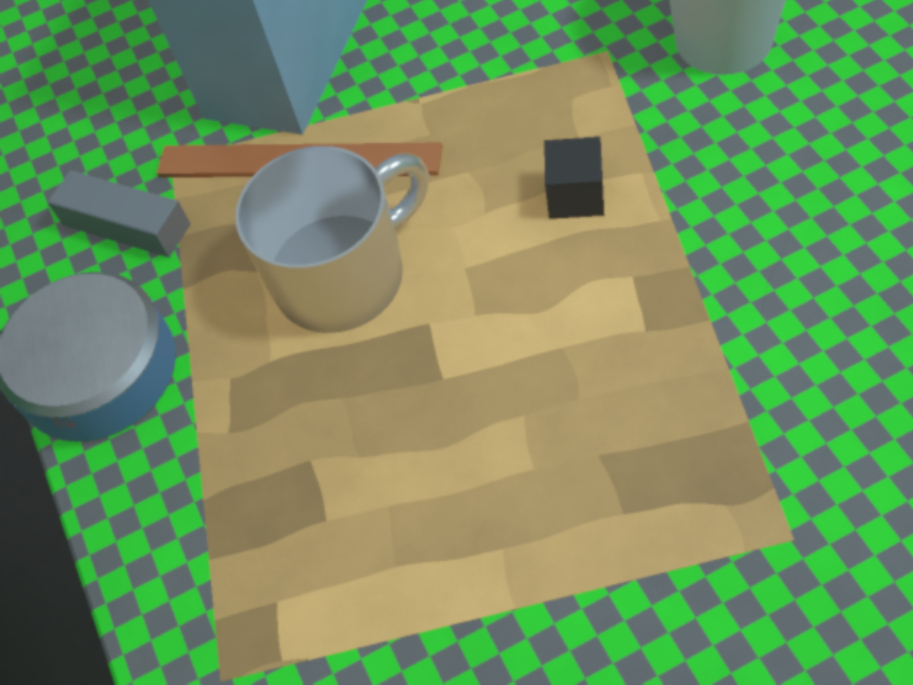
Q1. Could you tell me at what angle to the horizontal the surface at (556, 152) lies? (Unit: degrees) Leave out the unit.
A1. 0

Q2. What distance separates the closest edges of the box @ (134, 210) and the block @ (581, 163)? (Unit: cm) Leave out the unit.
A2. 20.0

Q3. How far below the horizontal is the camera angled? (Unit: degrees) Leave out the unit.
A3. 58

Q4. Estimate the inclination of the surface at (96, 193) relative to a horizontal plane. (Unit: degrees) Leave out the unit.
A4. 0

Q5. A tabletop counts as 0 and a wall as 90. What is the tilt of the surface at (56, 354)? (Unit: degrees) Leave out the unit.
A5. 0

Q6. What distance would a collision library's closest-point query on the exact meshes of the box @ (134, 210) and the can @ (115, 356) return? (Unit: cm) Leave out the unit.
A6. 3.3

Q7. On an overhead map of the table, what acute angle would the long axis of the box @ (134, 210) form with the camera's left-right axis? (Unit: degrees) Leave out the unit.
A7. 23

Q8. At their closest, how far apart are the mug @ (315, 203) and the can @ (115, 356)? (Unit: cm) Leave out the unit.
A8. 5.4

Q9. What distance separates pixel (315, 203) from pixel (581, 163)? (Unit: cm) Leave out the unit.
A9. 14.3

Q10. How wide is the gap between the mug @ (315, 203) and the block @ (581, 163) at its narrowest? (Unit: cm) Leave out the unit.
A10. 6.0

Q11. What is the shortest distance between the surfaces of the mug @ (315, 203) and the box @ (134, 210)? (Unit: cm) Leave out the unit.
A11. 5.9

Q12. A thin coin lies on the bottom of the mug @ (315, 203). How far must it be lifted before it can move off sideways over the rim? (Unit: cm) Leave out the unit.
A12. 5.4

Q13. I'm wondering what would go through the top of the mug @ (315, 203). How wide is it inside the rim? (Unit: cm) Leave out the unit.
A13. 7.1

